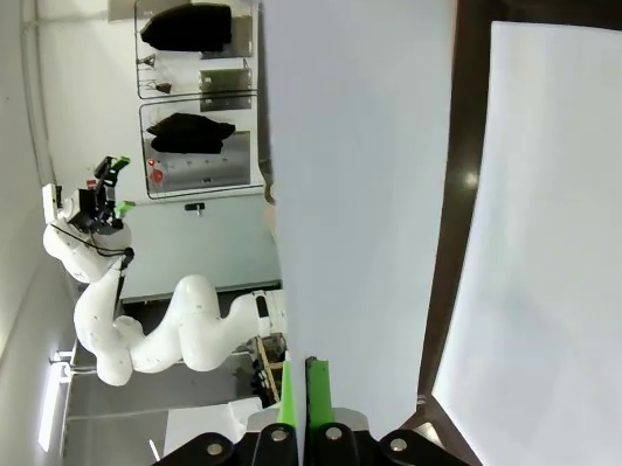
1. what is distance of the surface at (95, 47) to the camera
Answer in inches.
Estimated at 141.6 in.
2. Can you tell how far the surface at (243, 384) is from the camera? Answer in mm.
About 4315 mm from the camera.
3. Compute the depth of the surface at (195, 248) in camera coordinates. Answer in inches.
The camera is 198.2 in from the surface at (195, 248).
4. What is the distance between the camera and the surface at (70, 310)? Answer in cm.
Approximately 428.7 cm.
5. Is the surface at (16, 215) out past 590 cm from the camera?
no
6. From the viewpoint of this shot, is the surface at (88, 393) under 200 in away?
yes
